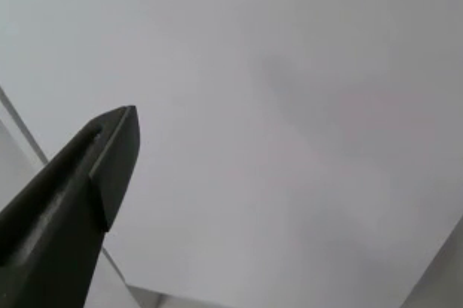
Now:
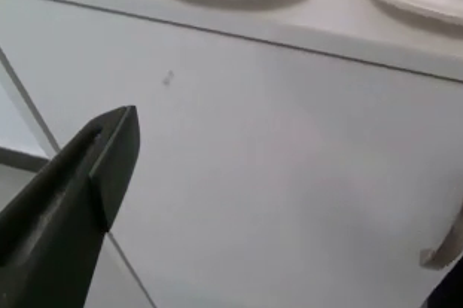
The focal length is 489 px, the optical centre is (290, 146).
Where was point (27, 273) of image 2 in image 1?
on the gripper
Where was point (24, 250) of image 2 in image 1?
on the gripper
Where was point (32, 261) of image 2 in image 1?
on the gripper
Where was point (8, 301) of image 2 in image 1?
on the gripper
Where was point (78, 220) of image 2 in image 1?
on the gripper
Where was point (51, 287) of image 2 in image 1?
on the gripper
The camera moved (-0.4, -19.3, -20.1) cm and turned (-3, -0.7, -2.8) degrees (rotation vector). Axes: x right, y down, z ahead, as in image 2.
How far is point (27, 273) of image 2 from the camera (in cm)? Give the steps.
In image 1: it moves with the camera, so can't triangulate
Depth by eye ≈ 7.4 cm
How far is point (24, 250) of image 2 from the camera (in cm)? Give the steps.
In image 1: it moves with the camera, so can't triangulate
Depth by eye ≈ 8.0 cm
